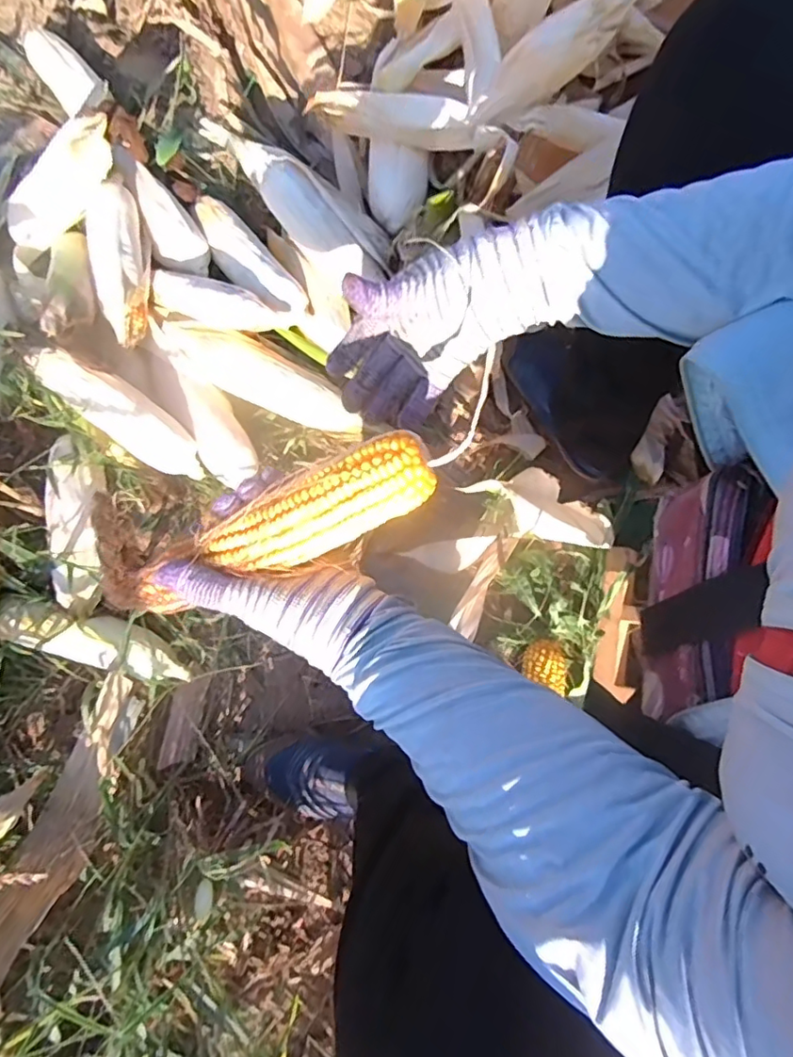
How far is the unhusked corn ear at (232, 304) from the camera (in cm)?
70.7
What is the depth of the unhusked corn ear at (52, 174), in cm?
69.8
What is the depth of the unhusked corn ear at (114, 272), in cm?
68.1
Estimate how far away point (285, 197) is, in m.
0.676
